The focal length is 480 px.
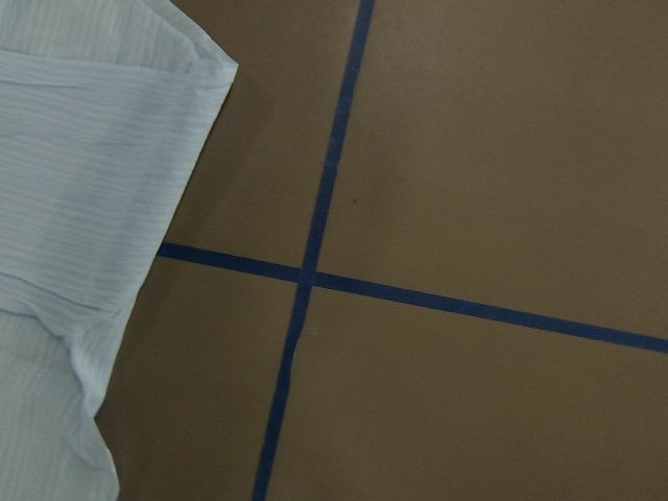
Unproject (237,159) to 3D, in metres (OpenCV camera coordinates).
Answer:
(-0.065, -0.060, 0.322)

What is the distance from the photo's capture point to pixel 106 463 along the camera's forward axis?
30.4 centimetres

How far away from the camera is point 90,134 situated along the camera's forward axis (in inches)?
12.21

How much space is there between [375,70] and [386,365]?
7.98 inches

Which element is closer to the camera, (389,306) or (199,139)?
(199,139)

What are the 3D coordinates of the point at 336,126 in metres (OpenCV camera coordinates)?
(0.001, -0.083, 0.328)

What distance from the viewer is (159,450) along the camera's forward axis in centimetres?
31.4

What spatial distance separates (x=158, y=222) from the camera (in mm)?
304

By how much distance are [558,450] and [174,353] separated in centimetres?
27.5

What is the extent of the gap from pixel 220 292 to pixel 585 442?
0.278m

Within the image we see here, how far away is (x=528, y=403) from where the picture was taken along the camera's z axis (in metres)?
0.340

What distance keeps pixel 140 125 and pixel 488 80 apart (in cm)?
23.9

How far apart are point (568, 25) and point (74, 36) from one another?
33.8cm

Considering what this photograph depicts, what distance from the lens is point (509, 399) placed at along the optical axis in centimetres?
33.9

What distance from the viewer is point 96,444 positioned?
30.2 cm

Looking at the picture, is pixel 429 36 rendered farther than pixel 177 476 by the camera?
Yes

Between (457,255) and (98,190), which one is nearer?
(98,190)

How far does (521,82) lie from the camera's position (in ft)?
1.117

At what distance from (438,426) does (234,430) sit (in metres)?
0.139

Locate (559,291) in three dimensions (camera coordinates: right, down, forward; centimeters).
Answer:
(15.9, 3.0, 34.2)

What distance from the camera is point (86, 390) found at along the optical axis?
297mm
